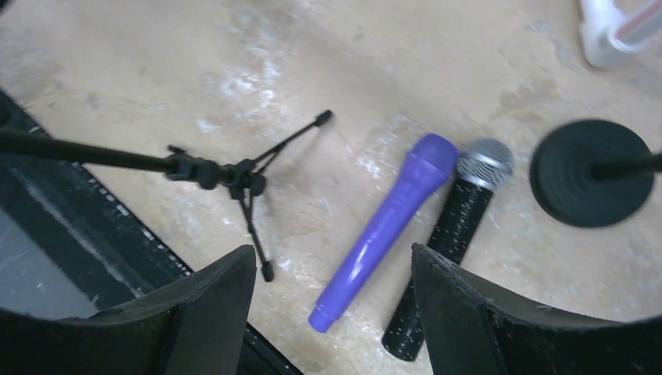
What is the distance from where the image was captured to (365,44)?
0.38 metres

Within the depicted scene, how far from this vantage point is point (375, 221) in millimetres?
344

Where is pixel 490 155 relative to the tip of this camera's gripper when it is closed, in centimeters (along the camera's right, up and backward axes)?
(14.3, 5.9, -16.2)

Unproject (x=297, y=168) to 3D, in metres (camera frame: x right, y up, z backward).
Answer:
(-0.045, 0.027, -0.387)

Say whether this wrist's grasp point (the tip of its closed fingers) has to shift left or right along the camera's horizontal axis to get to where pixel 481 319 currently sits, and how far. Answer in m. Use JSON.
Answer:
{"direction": "right", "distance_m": 0.034}

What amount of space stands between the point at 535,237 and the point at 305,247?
0.24 metres

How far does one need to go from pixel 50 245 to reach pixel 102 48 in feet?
0.85

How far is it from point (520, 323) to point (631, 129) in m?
0.39

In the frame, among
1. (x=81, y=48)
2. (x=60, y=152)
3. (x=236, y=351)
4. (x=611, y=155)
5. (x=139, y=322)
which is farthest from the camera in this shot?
(x=81, y=48)

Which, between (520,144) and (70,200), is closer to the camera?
(520,144)

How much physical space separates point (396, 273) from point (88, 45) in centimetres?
47.9

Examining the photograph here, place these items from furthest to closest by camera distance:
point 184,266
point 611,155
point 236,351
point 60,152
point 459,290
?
point 184,266 > point 611,155 > point 60,152 > point 236,351 > point 459,290

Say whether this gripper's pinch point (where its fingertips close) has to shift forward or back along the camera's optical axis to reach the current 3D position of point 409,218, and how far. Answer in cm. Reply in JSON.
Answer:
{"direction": "forward", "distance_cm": 18.9}

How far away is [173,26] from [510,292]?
47.1 cm

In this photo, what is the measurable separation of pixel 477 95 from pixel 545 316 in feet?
1.10

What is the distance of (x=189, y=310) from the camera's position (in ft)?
0.26

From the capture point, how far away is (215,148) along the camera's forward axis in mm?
403

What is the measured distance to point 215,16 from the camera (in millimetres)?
409

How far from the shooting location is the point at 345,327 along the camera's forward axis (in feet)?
1.22

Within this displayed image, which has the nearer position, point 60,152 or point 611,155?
point 60,152

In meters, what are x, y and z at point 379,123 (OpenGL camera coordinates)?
(0.046, 0.076, -0.375)

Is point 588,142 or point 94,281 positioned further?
point 94,281

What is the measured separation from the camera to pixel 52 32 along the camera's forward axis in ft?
1.45

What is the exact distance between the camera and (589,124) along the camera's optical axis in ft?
1.10

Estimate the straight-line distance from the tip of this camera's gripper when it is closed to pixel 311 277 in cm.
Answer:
24.3

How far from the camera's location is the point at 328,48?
38.7 centimetres

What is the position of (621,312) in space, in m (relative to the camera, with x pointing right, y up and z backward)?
(0.283, -0.120, -0.333)
